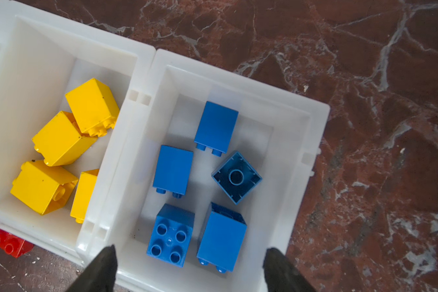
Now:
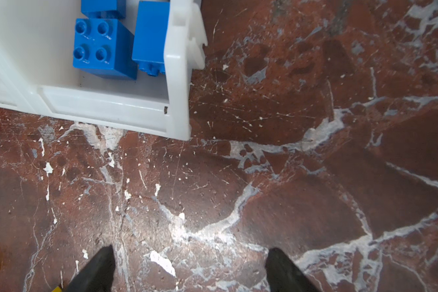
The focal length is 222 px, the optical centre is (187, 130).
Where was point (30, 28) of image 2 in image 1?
[122, 227]
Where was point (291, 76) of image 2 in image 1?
[314, 278]
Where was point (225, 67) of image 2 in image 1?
hidden
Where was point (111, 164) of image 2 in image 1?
out of view
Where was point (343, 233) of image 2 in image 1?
out of view
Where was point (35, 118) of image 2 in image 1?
hidden
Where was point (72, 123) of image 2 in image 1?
hidden
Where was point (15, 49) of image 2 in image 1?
hidden
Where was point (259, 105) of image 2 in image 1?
out of view
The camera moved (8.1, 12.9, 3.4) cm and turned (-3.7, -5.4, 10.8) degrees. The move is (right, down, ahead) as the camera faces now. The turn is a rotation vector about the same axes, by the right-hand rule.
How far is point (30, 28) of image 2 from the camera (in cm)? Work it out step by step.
In image 1: (122, 227)
Lens distortion: small, but non-square pixels can throw off triangulation
Depth by eye ≈ 14.5 cm
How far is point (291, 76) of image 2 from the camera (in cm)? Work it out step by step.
In image 1: (314, 278)
Lens distortion: small, but non-square pixels can throw off triangulation
Depth by eye ≈ 16.6 cm
